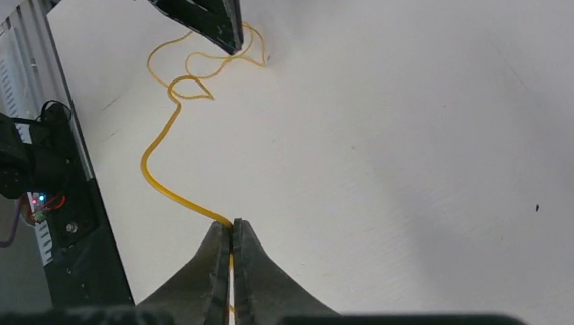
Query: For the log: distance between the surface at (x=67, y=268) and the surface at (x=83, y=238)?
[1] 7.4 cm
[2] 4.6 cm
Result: 2
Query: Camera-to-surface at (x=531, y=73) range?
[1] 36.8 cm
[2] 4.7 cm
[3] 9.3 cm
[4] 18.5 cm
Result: 1
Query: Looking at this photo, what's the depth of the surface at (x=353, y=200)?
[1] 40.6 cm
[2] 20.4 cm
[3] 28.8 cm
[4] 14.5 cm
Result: 1
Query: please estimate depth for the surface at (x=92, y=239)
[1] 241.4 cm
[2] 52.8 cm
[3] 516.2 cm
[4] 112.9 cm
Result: 2
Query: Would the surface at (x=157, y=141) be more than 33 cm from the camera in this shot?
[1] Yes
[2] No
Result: 1
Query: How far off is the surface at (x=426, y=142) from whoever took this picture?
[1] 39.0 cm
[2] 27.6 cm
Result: 1
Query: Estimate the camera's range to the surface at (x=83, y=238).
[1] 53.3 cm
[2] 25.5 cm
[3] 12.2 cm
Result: 1
